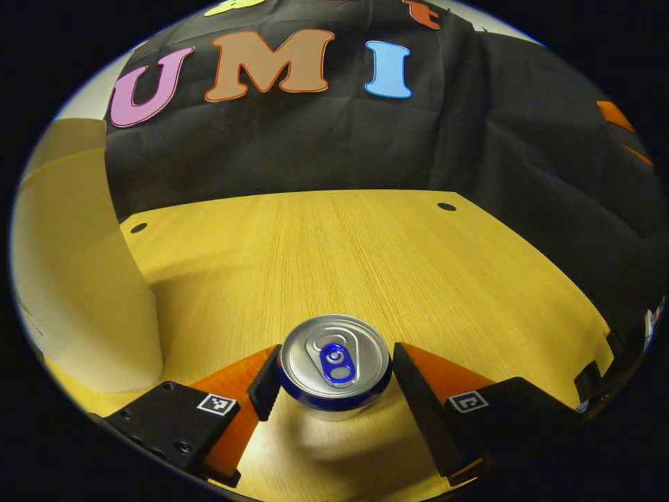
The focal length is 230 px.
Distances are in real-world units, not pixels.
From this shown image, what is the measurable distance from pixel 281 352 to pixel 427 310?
214mm

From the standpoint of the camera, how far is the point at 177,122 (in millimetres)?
403

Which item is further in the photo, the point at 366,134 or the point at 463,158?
the point at 463,158

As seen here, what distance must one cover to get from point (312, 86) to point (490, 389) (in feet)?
2.391

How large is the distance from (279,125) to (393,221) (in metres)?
0.436

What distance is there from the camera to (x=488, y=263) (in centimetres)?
36.4

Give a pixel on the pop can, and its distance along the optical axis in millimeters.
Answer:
(335, 362), 102 millimeters

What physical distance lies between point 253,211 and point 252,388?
46.7 centimetres

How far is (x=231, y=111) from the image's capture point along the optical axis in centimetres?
44.8

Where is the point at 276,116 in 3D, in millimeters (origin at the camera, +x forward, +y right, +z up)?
(494, -164, 424)

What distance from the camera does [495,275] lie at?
33.3cm

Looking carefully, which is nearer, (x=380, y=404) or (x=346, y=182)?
(x=380, y=404)

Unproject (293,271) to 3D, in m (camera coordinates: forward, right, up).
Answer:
(0.318, -0.061, -0.034)

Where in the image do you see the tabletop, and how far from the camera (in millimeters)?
[339, 244], 376 millimeters

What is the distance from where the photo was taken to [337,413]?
0.320 feet

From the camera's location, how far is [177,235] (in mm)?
396

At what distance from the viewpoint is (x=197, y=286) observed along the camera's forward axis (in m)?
0.277

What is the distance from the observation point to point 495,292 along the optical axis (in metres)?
0.293

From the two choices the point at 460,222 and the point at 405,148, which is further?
the point at 405,148
